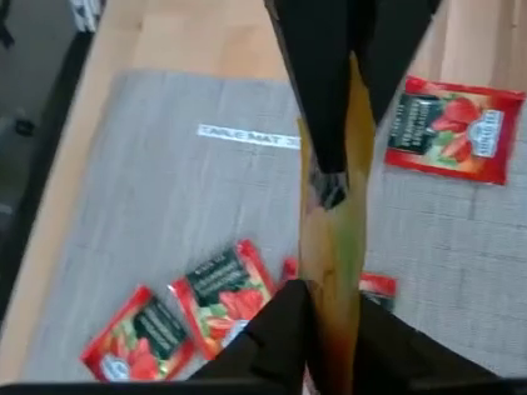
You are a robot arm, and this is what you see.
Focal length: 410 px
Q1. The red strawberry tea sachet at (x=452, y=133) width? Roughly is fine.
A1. The red strawberry tea sachet at (x=452, y=133): about 8 centimeters.

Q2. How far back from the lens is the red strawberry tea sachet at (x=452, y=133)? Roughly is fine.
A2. Roughly 27 centimeters from the viewpoint.

